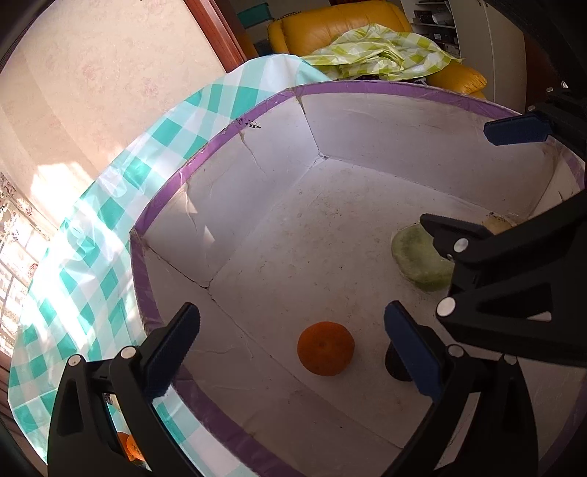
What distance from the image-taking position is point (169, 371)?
6.9 centimetres

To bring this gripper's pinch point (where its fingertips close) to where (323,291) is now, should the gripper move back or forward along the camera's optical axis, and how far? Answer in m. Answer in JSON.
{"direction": "forward", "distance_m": 0.070}

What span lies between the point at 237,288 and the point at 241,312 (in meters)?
0.03

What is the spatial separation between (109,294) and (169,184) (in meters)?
0.34

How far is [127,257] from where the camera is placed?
1.228ft

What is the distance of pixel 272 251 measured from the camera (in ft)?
0.81

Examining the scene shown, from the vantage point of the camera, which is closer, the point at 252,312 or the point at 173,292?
the point at 173,292

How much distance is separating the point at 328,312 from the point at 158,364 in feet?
0.49

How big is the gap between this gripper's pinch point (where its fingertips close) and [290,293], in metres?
0.08

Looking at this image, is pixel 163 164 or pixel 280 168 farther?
pixel 163 164

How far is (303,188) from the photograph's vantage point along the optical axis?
0.28m

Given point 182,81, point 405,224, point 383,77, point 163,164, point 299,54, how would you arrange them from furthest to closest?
point 299,54
point 383,77
point 182,81
point 163,164
point 405,224

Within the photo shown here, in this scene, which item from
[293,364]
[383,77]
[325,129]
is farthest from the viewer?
[383,77]

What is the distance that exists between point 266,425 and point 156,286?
114 millimetres

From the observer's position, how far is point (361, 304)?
18.0 cm

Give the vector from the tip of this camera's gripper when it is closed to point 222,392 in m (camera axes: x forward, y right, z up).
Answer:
(-0.042, -0.034, -0.038)

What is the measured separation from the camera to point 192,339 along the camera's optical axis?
9.3 cm

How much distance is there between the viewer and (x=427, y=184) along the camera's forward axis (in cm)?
21.9

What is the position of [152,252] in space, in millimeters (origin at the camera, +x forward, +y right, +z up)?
(178, -127, -10)

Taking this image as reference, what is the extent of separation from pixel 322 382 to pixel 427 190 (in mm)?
222

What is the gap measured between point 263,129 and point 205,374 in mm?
244

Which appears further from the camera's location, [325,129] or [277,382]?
[325,129]

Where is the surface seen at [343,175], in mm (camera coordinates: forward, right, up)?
(273, 65, 83)

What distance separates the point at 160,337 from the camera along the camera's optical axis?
2.86 inches

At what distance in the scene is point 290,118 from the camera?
9.80 inches

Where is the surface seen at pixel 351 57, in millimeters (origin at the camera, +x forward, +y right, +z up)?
(689, 245, 766)

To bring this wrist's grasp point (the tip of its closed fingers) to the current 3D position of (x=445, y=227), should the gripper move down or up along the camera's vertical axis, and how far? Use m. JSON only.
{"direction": "up", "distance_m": 0.042}
